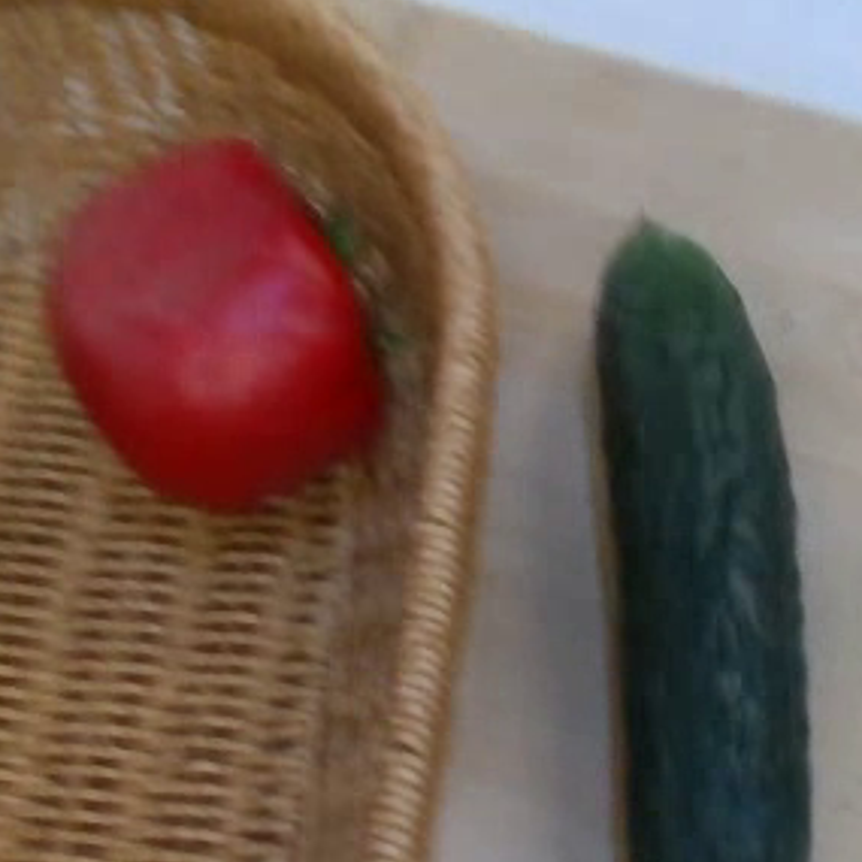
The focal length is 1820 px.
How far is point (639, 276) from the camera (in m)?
0.40
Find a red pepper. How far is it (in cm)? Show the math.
Position in the image: (210, 322)
Edge pixels: (121, 182), (302, 483)
Apparent size = √((302 - 121)² + (483 - 182)²) = 351 px
True size ≈ 7.2 cm
Depth = focal length · true size / apparent size = 1820 · 7.2 / 351 = 37.3 cm
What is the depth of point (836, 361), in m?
0.43
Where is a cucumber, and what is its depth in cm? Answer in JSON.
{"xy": [715, 775], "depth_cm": 34.6}
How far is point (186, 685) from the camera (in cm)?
41.1
